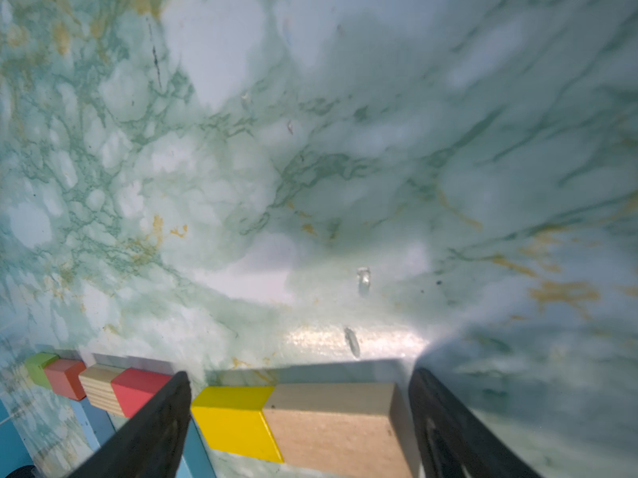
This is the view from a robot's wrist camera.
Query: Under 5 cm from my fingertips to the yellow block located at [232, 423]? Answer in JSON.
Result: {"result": false}
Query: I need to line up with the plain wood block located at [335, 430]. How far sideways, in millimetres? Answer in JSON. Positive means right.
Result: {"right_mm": 15}
